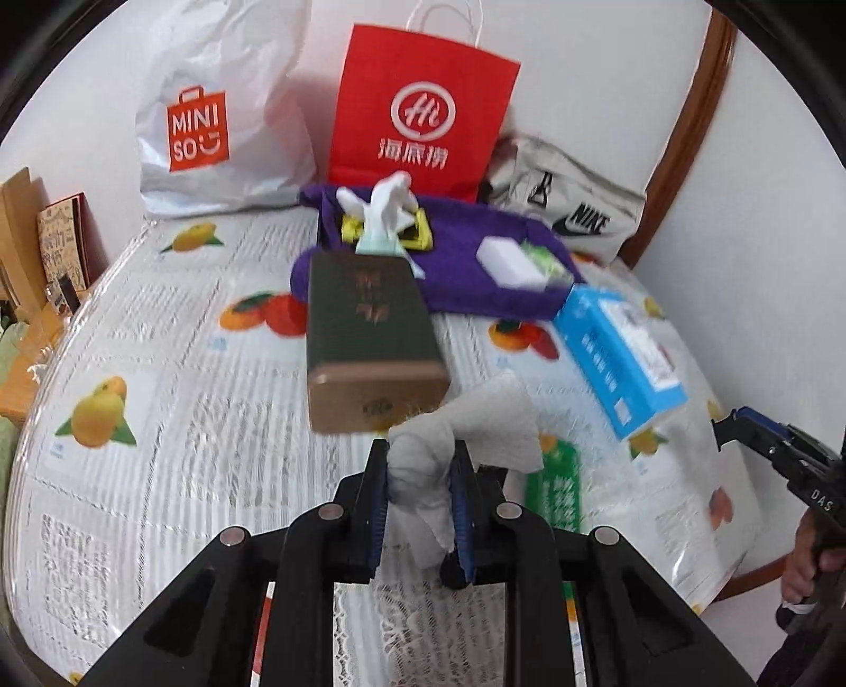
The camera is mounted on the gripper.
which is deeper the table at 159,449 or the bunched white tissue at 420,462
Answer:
table
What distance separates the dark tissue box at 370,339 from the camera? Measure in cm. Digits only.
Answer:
18.2
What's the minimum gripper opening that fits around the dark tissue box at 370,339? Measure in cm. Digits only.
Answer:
7.7
